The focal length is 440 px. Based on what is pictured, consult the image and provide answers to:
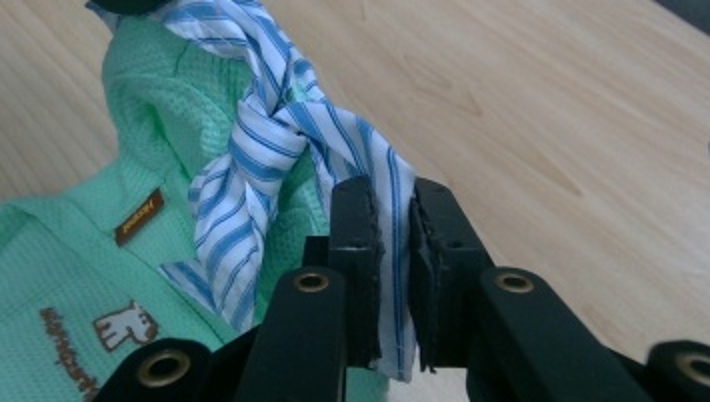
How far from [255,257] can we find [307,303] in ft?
0.105

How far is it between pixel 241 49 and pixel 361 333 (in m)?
0.066

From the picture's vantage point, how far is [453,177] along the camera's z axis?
236mm

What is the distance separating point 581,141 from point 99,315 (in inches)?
10.49

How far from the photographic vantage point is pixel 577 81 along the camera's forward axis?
10.86 inches

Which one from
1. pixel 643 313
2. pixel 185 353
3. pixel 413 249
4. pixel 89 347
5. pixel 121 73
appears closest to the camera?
pixel 185 353

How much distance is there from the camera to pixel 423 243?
0.267 ft

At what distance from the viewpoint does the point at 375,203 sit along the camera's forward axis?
0.089 meters

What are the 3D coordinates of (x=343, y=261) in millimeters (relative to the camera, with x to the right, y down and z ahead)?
(-2, 10, 74)

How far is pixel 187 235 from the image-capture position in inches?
7.76

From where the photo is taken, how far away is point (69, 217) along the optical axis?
19.9cm

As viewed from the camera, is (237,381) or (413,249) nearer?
(237,381)

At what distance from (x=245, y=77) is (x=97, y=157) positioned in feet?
0.502

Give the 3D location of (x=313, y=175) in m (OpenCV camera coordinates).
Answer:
(-0.009, -0.006, 0.097)

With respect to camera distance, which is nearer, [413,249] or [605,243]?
[413,249]

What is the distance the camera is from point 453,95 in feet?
0.854

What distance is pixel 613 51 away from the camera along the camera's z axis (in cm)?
29.1

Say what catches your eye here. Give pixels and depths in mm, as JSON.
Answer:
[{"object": "small brown tag", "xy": [137, 217], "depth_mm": 200}]
